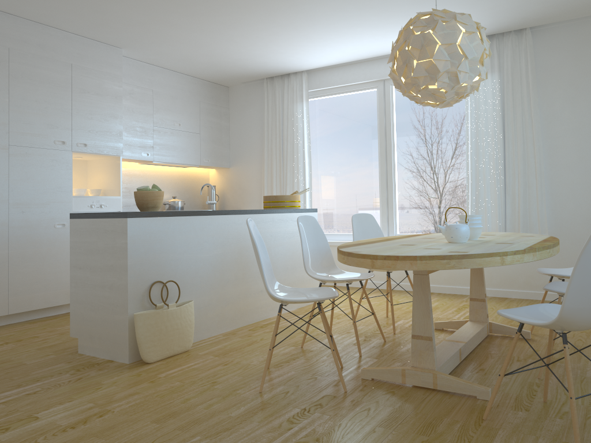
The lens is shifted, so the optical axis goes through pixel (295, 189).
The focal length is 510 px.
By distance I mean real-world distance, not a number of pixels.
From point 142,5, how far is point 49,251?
92.8 inches

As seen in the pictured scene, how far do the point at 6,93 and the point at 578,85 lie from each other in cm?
525

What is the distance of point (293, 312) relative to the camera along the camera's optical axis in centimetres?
469

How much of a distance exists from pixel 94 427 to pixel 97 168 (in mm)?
3826

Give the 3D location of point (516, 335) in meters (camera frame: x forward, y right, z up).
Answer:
(2.20, 0.95, -0.63)

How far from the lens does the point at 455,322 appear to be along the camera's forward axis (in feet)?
12.6

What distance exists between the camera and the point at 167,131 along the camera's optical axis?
6.23 metres

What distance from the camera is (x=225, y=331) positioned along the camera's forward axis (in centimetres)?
397

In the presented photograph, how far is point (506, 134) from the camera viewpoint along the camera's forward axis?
517 cm

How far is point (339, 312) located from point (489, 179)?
82.6 inches

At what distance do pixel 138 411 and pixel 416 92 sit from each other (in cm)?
239

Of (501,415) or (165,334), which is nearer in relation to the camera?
(501,415)

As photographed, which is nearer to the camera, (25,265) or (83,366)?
(83,366)

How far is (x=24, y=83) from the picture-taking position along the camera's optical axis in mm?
4544

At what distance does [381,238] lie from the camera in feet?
11.8

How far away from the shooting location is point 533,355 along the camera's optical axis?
126 inches

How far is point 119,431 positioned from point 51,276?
9.52ft

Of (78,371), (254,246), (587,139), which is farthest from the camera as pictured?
(587,139)

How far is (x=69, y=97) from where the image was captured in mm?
4913

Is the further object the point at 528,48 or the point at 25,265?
the point at 528,48

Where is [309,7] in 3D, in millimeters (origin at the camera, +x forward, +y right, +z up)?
(4451, 123, 1587)

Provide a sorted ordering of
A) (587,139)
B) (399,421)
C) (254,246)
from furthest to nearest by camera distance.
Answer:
1. (587,139)
2. (254,246)
3. (399,421)

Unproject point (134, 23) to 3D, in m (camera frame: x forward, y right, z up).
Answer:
(4.74, -1.49, 1.54)
